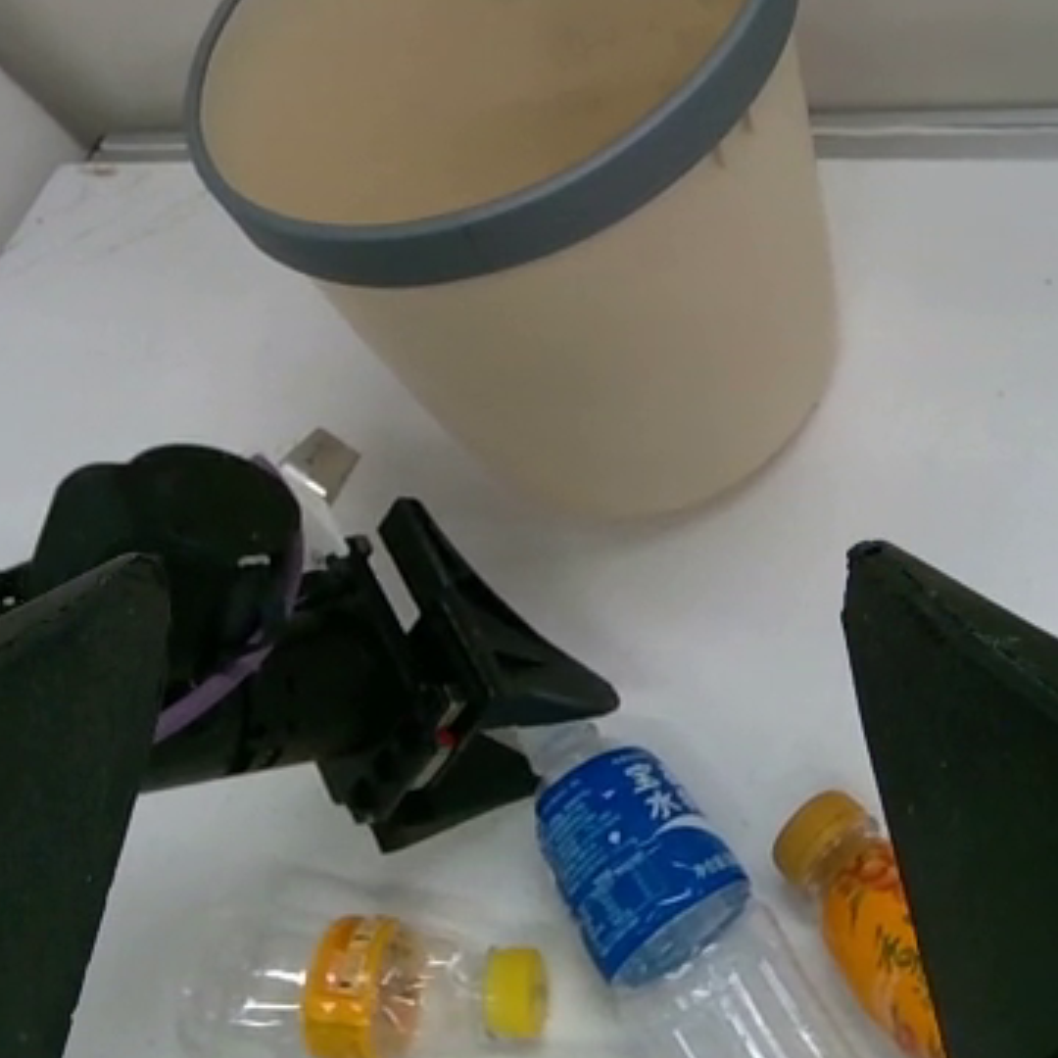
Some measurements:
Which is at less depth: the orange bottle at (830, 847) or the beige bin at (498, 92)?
The orange bottle
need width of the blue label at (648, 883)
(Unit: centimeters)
6.1 cm
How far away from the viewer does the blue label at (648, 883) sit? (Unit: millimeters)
421 mm
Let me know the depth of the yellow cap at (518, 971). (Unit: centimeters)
45.0 cm
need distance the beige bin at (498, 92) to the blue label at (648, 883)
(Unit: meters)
0.378 m
